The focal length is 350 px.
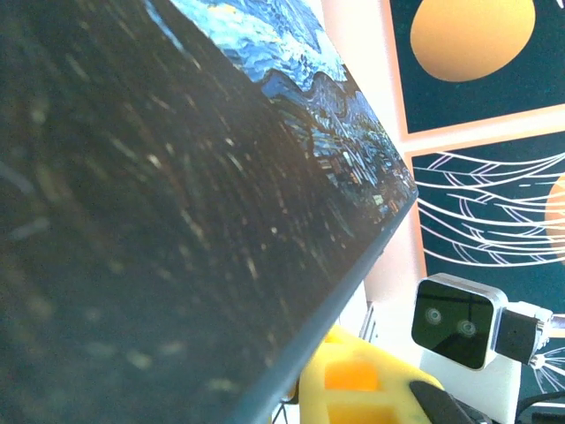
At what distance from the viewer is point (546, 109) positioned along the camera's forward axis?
0.55 m

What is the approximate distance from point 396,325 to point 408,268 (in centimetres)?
12.2

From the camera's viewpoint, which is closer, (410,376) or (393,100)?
(410,376)

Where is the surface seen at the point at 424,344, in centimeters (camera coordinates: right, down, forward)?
(8.3, 7.5, 20.1)

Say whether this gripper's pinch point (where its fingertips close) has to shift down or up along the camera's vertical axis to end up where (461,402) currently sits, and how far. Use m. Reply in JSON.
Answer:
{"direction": "down", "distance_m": 0.067}

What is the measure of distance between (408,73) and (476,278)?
38.9 centimetres

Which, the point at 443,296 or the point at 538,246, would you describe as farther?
the point at 538,246

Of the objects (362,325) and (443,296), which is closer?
(443,296)

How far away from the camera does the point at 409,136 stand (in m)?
0.63

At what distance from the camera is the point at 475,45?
1.869ft

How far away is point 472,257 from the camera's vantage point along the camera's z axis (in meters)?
0.63

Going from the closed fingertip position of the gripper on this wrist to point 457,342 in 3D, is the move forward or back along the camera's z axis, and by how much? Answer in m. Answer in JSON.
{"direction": "forward", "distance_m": 0.096}

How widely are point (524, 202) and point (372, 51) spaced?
1.218 feet

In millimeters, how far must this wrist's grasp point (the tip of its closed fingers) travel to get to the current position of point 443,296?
137

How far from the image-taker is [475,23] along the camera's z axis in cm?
56.4

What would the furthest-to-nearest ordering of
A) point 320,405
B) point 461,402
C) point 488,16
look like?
point 488,16
point 461,402
point 320,405

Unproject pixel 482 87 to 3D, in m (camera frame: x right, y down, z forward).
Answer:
(0.336, -0.212, 0.577)

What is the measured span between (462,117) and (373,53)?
0.632 feet

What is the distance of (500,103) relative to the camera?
0.57 m

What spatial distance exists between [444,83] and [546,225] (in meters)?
0.29

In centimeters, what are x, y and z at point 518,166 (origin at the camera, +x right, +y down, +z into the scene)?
(39.7, -7.9, 57.8)

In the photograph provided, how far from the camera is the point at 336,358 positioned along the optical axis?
0.07 meters

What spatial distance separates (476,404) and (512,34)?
593 millimetres

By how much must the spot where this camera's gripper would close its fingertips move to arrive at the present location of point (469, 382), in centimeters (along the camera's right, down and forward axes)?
(10.1, 5.8, 9.4)

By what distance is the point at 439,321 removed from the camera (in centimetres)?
19.7

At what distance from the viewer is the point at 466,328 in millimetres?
188

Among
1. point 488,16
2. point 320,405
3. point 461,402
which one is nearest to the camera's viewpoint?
point 320,405
